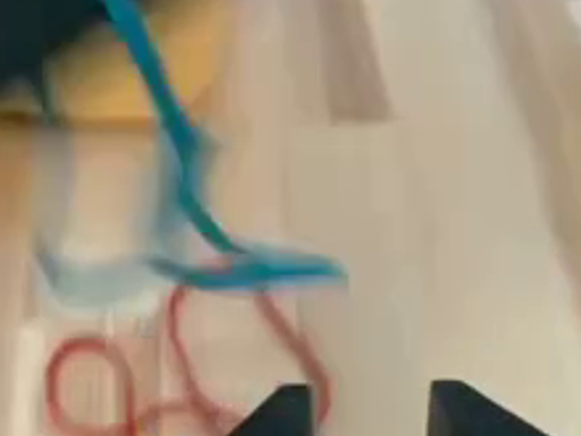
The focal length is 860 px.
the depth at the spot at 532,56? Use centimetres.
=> Approx. 35.9 centimetres.
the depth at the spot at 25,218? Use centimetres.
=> Approx. 29.6 centimetres.
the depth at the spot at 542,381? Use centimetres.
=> Approx. 26.4 centimetres.
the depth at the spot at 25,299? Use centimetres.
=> Approx. 27.5 centimetres.
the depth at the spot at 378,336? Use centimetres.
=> Approx. 27.2 centimetres.
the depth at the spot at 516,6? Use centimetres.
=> Approx. 38.0 centimetres.
